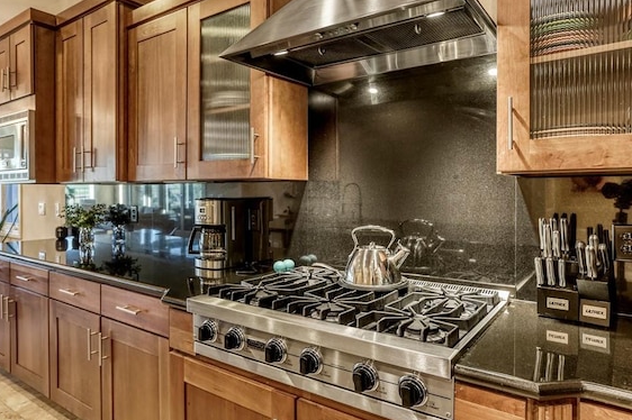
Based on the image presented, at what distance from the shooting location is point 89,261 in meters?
2.24

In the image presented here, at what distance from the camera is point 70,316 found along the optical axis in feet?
6.90

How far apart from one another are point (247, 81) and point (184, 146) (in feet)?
1.49

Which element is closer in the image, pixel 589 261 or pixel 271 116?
pixel 589 261

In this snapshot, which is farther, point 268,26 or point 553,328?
point 268,26

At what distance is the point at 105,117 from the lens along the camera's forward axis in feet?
7.72

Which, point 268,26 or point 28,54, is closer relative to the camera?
point 268,26

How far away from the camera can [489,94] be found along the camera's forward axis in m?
1.57

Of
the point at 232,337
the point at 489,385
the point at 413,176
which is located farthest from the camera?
the point at 413,176

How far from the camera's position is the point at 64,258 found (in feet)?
7.65

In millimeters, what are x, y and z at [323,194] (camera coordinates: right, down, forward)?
(34, -73, 2017)

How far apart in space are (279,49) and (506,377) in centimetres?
123

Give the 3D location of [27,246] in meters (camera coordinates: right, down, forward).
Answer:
(-1.95, 0.25, 2.83)

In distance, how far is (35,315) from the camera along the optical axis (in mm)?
2345

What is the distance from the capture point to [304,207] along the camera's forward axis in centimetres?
208

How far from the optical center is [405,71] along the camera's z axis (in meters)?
1.75

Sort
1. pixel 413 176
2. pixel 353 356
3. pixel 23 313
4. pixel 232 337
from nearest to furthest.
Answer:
pixel 353 356
pixel 232 337
pixel 413 176
pixel 23 313

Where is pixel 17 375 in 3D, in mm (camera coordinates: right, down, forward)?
(-1788, 992, 2521)

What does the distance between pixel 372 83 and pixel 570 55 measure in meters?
0.80

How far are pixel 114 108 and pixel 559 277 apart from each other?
223cm

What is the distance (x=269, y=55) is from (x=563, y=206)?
1.19 metres

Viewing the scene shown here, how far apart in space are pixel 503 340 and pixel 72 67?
2783 millimetres

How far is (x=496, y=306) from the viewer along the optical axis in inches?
55.6
